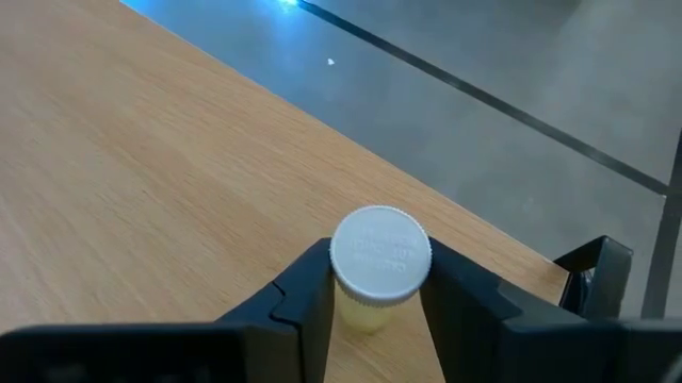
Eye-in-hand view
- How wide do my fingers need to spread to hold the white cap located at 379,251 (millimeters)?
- About 26mm, judging by the image.
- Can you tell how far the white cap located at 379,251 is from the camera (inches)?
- Depth: 3in.
